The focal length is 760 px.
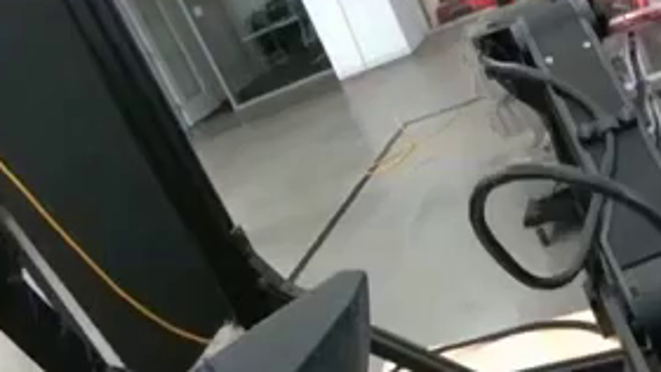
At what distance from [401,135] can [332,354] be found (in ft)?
16.49

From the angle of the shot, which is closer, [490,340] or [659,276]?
[659,276]

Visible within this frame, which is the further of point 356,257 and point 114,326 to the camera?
point 356,257

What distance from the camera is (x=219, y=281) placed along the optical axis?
2.597ft

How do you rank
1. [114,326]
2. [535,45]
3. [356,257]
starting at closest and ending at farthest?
[535,45] → [114,326] → [356,257]

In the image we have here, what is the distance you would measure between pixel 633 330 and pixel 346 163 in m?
4.66

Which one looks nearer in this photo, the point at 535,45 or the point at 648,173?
the point at 648,173

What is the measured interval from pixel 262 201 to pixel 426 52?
202.2 cm

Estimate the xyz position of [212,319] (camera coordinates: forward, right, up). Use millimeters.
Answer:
(3463, -498, -581)

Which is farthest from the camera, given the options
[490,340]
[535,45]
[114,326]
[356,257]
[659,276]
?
[356,257]

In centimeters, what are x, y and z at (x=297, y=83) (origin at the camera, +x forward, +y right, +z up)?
(633.0, -24.5, 83.9)

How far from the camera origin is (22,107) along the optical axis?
9.558 ft

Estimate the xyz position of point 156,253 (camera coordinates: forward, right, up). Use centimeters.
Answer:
(327.9, -69.9, -27.4)

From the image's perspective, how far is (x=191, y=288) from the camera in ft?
11.17

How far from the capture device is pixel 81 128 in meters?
3.13

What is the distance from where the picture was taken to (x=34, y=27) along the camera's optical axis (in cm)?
310.1

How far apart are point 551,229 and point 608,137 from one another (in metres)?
2.63

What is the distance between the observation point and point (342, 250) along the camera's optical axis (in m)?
3.83

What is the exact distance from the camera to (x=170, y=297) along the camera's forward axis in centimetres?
326.9

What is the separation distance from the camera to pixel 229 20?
620.5 centimetres

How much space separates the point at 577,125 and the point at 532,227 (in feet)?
8.78

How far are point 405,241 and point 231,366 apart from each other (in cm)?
350.2

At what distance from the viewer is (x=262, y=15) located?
243.47 inches
